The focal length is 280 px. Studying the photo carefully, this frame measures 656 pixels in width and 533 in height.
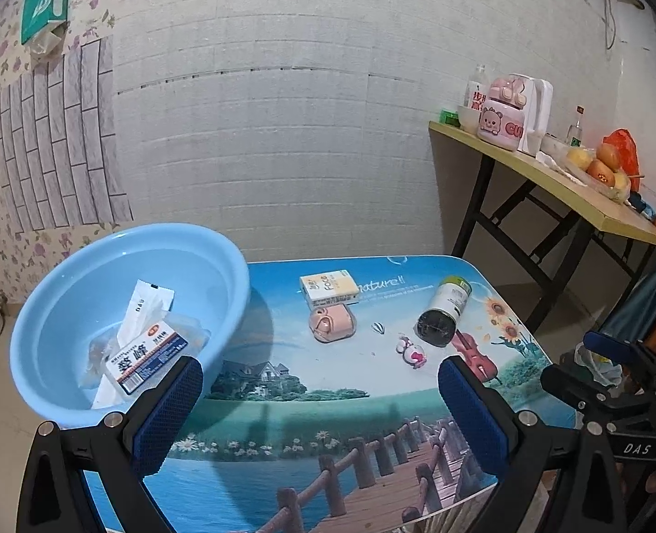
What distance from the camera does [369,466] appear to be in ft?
0.614

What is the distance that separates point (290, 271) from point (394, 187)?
0.562 meters

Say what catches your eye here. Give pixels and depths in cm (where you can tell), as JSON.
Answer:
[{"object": "clear wrapper", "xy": [149, 360]}, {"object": "white paper sachet", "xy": [149, 305], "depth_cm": 28.4}, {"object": "round light-blue plastic basin", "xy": [68, 309]}]

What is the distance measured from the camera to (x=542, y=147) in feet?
1.940

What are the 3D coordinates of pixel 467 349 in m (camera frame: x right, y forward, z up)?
(0.168, 0.301, -0.098)

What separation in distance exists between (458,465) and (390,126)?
78.0 centimetres

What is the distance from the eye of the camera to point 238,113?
62.7 cm

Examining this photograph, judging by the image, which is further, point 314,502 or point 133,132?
point 133,132

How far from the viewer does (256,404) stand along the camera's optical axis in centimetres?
22.9

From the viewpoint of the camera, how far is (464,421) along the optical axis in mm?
79

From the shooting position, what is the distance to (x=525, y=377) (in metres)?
0.262

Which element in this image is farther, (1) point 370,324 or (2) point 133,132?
(2) point 133,132

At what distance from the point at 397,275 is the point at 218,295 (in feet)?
0.853

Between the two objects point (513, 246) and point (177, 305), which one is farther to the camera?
point (513, 246)

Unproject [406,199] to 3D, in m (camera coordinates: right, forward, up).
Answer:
(0.251, 0.863, 0.216)

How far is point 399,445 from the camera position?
204 millimetres

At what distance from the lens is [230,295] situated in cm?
23.2

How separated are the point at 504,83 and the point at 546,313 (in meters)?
0.539
